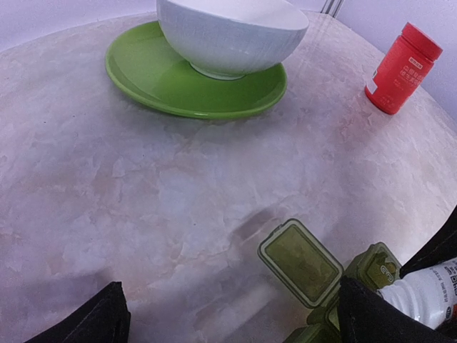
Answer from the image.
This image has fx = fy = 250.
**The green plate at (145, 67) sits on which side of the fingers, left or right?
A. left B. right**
A.

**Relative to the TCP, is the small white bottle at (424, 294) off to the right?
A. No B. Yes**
B.

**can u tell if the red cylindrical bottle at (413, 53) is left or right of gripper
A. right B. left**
A.

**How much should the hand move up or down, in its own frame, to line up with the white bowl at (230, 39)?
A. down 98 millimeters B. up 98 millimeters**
B.

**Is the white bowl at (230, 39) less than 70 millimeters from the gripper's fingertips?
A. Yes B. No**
B.

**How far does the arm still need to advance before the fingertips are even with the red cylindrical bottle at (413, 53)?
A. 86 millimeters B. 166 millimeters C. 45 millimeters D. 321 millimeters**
B.

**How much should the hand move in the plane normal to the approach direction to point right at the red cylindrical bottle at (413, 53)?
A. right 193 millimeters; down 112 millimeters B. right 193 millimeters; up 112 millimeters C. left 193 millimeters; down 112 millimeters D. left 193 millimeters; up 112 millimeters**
B.

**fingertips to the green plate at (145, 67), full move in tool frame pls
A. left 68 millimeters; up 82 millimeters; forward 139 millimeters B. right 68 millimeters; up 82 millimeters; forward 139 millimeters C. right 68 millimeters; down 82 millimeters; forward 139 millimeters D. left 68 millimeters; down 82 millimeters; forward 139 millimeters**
A.

